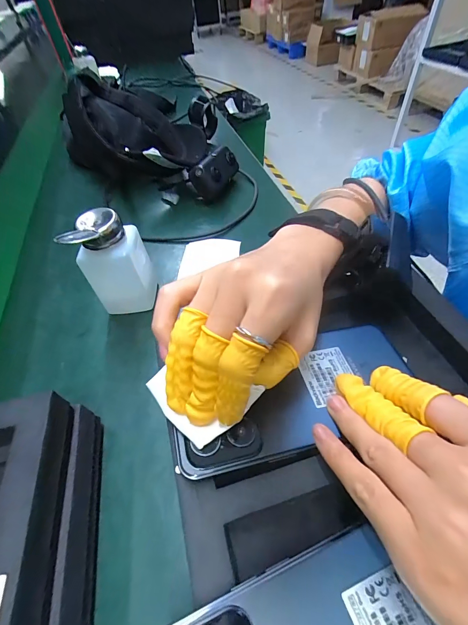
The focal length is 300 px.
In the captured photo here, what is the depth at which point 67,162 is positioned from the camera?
0.585m

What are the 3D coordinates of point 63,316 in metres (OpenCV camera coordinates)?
(-0.188, 0.004, 0.328)

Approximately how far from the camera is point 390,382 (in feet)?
0.564

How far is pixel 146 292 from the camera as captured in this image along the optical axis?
312 millimetres

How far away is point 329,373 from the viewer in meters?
0.201

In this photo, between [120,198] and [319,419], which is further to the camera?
[120,198]

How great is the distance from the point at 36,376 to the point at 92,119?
16.01 inches

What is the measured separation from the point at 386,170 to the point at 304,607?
0.317 meters

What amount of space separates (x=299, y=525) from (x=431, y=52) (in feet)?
7.671

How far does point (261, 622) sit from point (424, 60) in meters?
2.420

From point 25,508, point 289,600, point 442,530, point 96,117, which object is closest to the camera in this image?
point 442,530

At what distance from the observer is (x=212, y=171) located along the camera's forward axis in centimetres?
42.8

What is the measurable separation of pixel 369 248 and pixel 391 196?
0.090 m

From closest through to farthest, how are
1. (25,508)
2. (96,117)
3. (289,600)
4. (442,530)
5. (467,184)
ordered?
(442,530), (289,600), (25,508), (467,184), (96,117)

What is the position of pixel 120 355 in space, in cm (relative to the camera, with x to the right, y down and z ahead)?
(-11.3, 4.2, 29.6)

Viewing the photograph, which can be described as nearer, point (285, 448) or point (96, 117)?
point (285, 448)

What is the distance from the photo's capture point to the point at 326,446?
0.491ft

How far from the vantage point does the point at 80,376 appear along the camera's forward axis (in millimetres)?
285

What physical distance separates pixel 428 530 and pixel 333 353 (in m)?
0.116

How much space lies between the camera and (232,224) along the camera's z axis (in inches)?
16.30

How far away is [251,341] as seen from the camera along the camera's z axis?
0.135 m

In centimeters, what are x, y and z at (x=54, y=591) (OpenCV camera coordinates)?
(-9.4, 14.6, 15.5)

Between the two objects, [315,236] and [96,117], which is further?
[96,117]
